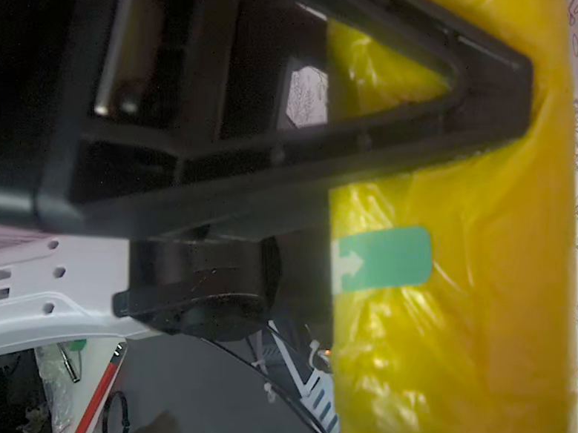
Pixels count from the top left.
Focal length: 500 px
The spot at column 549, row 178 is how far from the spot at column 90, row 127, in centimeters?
8.3 cm
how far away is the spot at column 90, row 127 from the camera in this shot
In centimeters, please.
8.8 cm
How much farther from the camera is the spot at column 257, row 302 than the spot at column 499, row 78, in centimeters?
23.5 cm
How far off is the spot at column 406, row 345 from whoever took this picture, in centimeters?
9.7 cm
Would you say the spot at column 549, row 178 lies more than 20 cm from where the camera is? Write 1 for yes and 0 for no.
0
